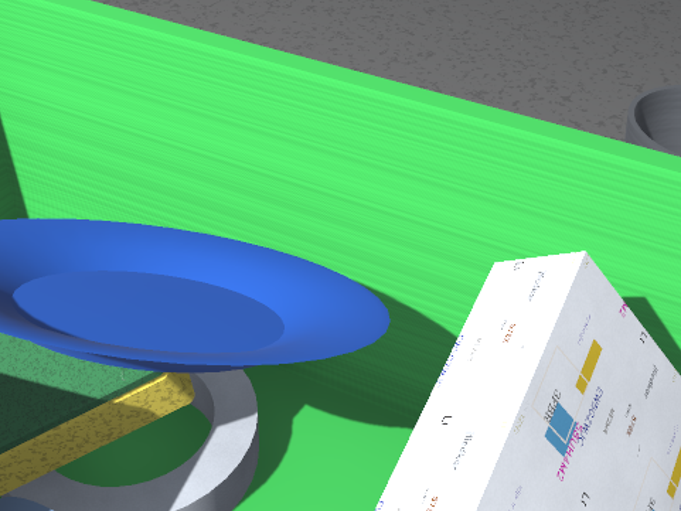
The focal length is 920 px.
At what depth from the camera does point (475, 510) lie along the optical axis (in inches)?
9.21

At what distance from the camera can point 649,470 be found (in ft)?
0.942

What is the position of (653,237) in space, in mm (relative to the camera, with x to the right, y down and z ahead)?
(113, -7, 326)

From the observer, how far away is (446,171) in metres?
0.352

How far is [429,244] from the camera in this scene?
1.230 feet

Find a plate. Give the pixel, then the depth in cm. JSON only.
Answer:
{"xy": [147, 295], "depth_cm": 33.5}

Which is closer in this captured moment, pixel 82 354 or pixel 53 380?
pixel 82 354

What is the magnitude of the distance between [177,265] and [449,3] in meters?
0.567

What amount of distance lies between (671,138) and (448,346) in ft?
0.647

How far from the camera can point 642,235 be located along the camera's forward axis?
327 mm

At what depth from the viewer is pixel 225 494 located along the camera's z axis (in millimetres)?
383

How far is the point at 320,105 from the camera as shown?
0.362m

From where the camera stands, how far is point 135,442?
0.423 meters

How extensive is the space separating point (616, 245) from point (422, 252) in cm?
8.1

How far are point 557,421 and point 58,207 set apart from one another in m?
0.305

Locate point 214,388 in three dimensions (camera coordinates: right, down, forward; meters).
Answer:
(-0.057, 0.060, 0.418)
